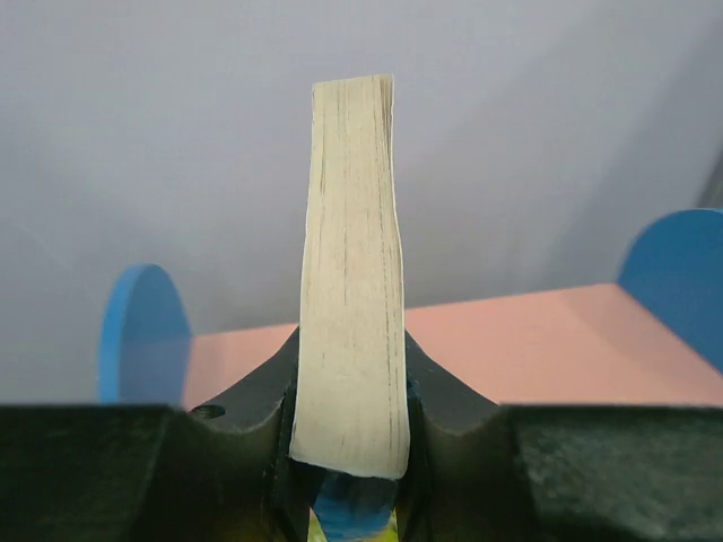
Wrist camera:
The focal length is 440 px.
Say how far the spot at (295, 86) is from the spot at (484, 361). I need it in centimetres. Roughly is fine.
35
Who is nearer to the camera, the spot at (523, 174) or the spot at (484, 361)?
spot at (484, 361)
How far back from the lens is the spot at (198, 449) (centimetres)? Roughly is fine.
4
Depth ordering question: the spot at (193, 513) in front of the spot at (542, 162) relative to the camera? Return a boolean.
true
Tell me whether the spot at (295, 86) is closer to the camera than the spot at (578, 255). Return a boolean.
true
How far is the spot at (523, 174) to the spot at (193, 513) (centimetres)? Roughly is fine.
67
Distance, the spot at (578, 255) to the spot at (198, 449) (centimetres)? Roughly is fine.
84
